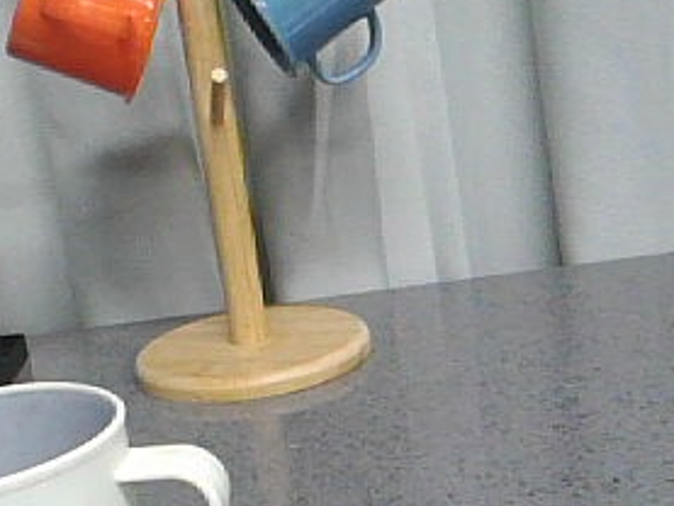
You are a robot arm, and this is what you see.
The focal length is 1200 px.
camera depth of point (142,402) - 63 centimeters
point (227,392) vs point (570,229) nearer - point (227,392)
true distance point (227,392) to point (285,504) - 14 centimeters
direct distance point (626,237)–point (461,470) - 32 centimeters
